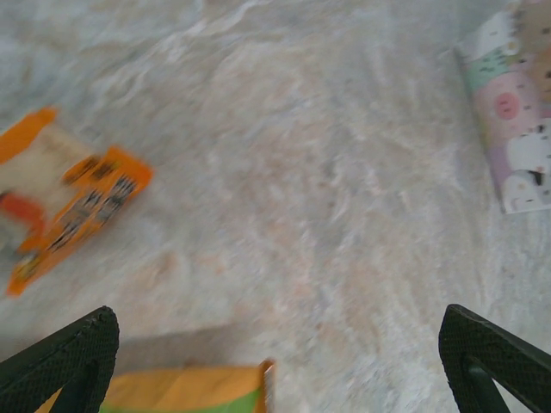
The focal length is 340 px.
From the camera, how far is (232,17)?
0.911 ft

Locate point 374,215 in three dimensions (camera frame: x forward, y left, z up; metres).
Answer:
(0.287, -0.085, -0.006)

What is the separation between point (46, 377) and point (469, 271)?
13.44 inches

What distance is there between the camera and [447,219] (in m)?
0.322

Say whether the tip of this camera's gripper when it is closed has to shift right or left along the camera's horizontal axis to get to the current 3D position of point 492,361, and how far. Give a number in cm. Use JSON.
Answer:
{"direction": "right", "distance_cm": 4.6}

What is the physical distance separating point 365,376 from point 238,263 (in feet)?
0.418

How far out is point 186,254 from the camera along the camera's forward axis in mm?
218

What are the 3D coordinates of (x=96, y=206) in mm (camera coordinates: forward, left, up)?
(191, 101, 1)

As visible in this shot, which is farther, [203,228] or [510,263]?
[510,263]

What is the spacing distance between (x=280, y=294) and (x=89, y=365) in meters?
0.164

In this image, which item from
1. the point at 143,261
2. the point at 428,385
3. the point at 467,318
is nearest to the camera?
the point at 467,318

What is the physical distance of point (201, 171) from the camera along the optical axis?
235 mm

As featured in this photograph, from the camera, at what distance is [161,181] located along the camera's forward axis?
0.223 metres

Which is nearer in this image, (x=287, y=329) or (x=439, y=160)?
(x=287, y=329)

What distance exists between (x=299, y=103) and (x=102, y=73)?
0.148 meters

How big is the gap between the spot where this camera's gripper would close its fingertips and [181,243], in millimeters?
138

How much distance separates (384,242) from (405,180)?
0.220ft

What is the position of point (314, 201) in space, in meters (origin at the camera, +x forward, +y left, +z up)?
(0.267, -0.032, 0.005)

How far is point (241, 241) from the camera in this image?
0.235 m

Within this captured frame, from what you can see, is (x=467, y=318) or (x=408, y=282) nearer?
(x=467, y=318)

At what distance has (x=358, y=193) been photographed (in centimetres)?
28.6

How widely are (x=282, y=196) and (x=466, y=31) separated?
35.2 cm

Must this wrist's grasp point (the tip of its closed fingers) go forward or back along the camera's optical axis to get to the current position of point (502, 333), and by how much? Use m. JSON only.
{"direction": "back", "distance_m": 0.022}

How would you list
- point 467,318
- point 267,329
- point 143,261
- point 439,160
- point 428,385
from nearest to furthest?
1. point 467,318
2. point 143,261
3. point 267,329
4. point 428,385
5. point 439,160

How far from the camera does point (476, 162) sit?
1.184 feet

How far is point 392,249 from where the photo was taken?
0.939 feet

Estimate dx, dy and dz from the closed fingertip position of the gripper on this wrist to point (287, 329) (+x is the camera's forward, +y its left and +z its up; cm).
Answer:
(13.7, -0.7, -5.1)
